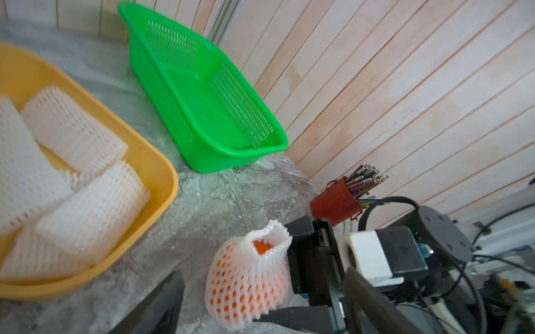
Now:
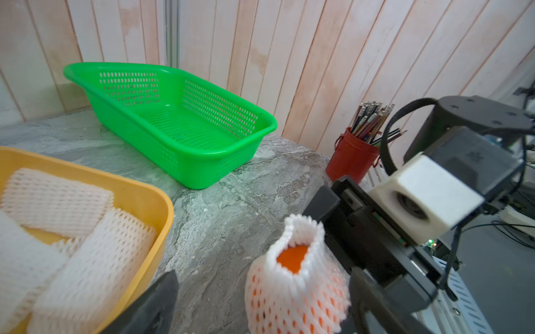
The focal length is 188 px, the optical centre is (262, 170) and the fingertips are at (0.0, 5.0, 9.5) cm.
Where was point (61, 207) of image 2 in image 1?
[77, 139]
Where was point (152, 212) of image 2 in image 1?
[156, 179]
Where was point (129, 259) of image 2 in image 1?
[123, 213]
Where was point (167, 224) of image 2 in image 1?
[170, 202]
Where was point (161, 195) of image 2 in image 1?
[171, 170]
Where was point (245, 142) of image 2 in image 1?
[255, 152]
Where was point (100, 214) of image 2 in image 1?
[110, 161]
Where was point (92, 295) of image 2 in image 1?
[86, 234]
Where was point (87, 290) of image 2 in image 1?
[83, 228]
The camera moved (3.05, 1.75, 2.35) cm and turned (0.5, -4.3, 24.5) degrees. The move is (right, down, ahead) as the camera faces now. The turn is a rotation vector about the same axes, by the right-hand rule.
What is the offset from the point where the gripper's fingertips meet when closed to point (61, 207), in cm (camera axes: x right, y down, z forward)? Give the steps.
Match in image 1: (77, 139)
Lens distortion: small
Without the rotation = (77, 139) rotated by (-0.5, 4.3, -24.5) degrees = (106, 214)
Parallax in x = 106 - 61 = 45 px
Pixels from centre = 106 - 262 = -156 px
Depth = (focal length · move right - pixels from centre · move ahead) / parallax = (188 · 3.05 - (-156) · 2.35) / 45 = (573.4 - (-366.6)) / 45 = 940 / 45 = 20.9 cm
Right of the camera ≈ -22.5 cm
Down from the camera ≈ 3.8 cm
Offset = (right, down, depth) - fingertips = (-22.5, 3.8, 20.9) - (0.0, 5.0, 9.5) = (-22.5, -1.2, 11.4) cm
Between the fingers? no
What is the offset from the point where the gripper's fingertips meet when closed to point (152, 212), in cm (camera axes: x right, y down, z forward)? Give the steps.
Match in image 1: (156, 179)
Lens distortion: small
Without the rotation = (156, 179) rotated by (-0.5, 4.3, -24.5) degrees = (186, 219)
Parallax in x = 186 - 152 = 34 px
Pixels from centre = 186 - 262 = -76 px
Depth = (focal length · move right - pixels from centre · move ahead) / parallax = (188 · 3.05 - (-76) · 2.35) / 34 = (573.4 - (-178.6)) / 34 = 752 / 34 = 22.1 cm
Right of the camera ≈ -13.0 cm
Down from the camera ≈ 4.6 cm
Offset = (right, down, depth) - fingertips = (-13.0, 4.6, 22.1) - (0.0, 5.0, 9.5) = (-13.0, -0.4, 12.6) cm
Between the fingers? no
